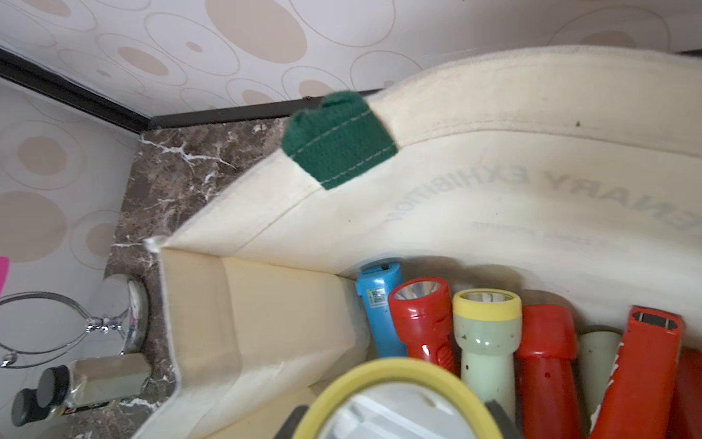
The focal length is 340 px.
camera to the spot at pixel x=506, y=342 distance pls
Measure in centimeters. 20.4 cm.
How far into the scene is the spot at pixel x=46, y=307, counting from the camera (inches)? 25.2 in.
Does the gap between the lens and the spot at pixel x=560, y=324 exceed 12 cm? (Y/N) Y.
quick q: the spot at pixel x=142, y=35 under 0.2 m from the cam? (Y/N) N.
